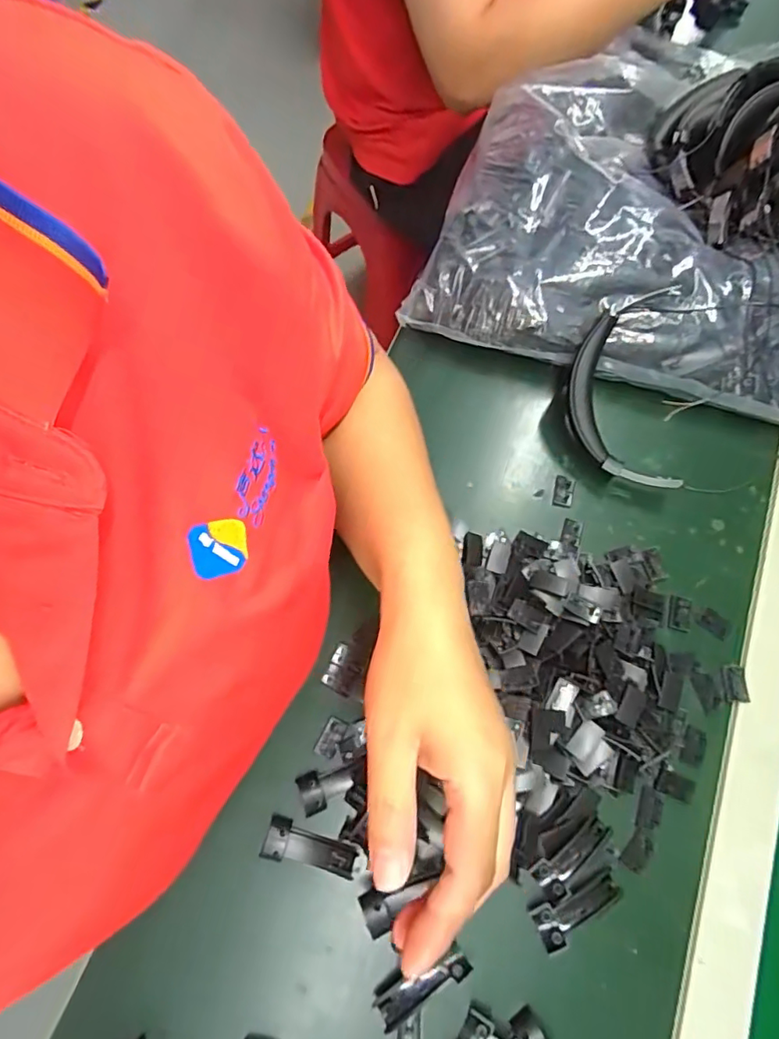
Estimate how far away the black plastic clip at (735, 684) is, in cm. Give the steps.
Edge pixels: (731, 665), (738, 703)
Actual size ~ 2.8 cm
Size in the image = sqrt((738 - 731)**2 + (703 - 665)**2) = 39 px
Focal length ~ 530 px
Distance = focal length * actual size / size in the image = 530 * 2.8 / 39 = 38.1 cm
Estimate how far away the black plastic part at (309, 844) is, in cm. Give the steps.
Edge pixels: (265, 835), (359, 859)
Actual size ~ 6.3 cm
Size in the image = sqrt((359 - 265)**2 + (859 - 835)**2) = 97 px
Distance = focal length * actual size / size in the image = 530 * 6.3 / 97 = 34.4 cm
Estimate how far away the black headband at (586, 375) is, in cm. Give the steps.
Edge pixels: (648, 293), (655, 489)
Actual size ~ 15.5 cm
Size in the image = sqrt((655 - 648)**2 + (489 - 293)**2) = 196 px
Distance = focal length * actual size / size in the image = 530 * 15.5 / 196 = 41.9 cm
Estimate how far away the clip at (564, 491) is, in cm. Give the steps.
Edge pixels: (565, 476), (560, 508)
Actual size ~ 2.6 cm
Size in the image = sqrt((565 - 560)**2 + (508 - 476)**2) = 32 px
Distance = focal length * actual size / size in the image = 530 * 2.6 / 32 = 43.1 cm
